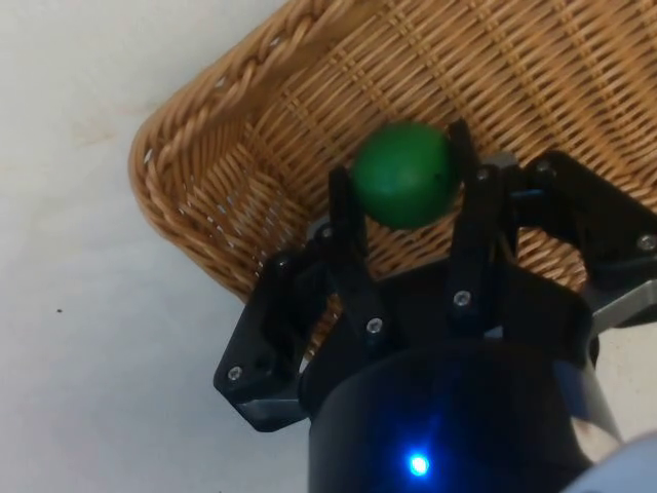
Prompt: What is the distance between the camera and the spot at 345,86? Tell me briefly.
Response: Maybe 0.26 metres.

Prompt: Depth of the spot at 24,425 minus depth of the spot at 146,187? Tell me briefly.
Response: The spot at 24,425 is 0.19 metres farther back.

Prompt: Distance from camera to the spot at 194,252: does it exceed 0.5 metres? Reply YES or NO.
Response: NO

